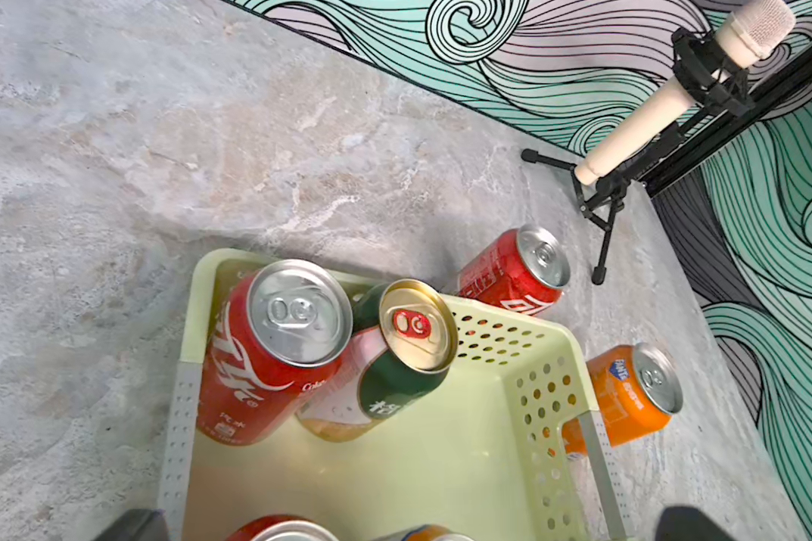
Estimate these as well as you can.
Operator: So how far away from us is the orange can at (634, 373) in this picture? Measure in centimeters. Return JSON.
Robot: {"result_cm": 38.0}
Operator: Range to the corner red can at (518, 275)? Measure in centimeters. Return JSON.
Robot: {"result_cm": 37.8}
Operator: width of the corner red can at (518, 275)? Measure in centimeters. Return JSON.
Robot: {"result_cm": 7.0}
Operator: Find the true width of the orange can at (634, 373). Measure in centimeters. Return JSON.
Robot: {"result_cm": 6.8}
